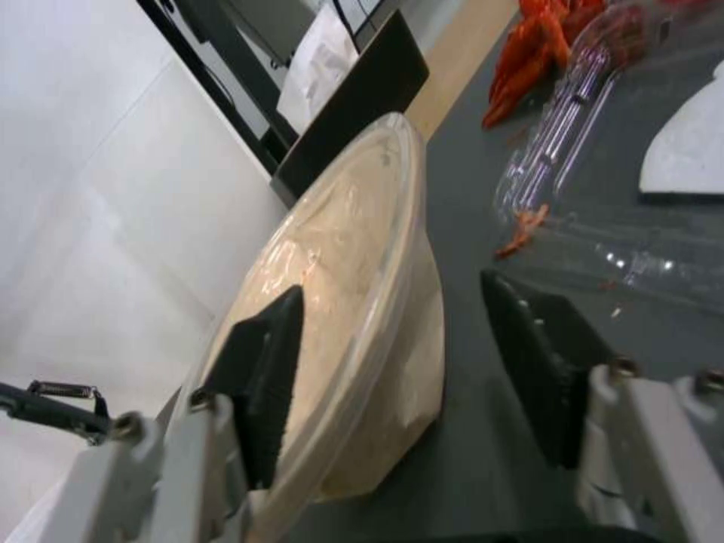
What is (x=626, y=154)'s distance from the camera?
15.0cm

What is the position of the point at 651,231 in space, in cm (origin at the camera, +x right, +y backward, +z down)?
(10.0, -12.5, -1.1)

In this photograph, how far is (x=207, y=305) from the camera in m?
0.48

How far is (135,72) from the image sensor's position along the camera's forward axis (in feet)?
1.49

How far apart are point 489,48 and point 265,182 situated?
299mm

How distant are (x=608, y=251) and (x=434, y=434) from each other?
3.35 inches

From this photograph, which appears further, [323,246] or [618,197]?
[323,246]

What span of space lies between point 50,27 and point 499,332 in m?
0.55

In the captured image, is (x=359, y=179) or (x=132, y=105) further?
(x=132, y=105)

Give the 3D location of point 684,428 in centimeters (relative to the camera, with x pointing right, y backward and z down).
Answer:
(5.4, -6.1, 1.9)

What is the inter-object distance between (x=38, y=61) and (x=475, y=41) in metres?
0.51

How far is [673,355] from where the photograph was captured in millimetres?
104

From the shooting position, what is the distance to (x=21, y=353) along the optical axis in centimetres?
44.5

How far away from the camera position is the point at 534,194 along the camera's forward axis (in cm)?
17.7

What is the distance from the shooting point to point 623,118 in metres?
0.16

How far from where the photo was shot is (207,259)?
476 mm

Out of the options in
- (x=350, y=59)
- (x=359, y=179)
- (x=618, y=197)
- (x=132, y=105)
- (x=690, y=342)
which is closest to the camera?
(x=690, y=342)

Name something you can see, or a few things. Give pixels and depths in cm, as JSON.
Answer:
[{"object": "bowl", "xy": [355, 248], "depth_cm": 22.0}]
